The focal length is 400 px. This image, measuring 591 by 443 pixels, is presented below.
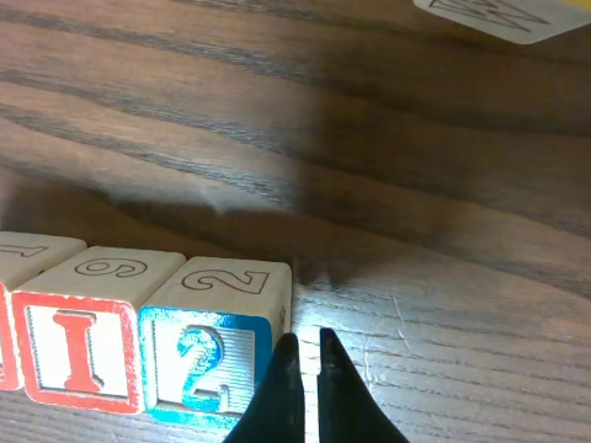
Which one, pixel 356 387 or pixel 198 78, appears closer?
pixel 356 387

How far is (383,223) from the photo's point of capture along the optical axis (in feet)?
0.344

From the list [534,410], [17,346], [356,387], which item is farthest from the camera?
[534,410]

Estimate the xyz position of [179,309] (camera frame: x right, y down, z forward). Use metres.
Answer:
(-0.025, 0.019, 0.087)

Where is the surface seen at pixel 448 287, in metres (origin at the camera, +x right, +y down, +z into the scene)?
(0.041, 0.018, 0.107)

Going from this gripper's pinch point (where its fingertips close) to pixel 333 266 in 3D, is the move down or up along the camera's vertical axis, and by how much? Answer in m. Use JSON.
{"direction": "up", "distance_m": 0.022}

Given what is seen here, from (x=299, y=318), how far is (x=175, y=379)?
38mm

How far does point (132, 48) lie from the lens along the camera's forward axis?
0.331 ft

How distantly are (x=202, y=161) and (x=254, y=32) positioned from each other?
3.5 cm

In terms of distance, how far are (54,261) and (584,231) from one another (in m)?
0.136

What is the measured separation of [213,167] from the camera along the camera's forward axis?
0.106 m

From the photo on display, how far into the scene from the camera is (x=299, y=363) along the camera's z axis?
7.6cm

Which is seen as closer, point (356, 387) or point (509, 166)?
point (356, 387)

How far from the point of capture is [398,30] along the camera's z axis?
9.2cm

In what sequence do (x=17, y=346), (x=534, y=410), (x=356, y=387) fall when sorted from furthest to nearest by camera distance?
(x=534, y=410) > (x=17, y=346) > (x=356, y=387)

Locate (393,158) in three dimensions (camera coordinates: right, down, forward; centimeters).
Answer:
(2.5, -1.6, 10.0)

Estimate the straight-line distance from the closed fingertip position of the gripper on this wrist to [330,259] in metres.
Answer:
0.030

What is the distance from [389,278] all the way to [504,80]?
56 mm

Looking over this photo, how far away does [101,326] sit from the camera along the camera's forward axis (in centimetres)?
8.9

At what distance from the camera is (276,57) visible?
9.7 cm

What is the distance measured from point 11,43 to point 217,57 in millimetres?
56

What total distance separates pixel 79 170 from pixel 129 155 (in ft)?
0.053

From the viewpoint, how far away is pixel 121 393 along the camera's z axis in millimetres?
93

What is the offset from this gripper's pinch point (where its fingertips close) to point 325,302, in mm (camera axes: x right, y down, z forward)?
(8, -12, 18)

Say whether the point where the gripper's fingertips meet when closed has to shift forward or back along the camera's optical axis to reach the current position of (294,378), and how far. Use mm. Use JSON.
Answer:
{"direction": "back", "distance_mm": 25}

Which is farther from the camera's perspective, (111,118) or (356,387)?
(111,118)

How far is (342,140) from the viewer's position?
0.101 m
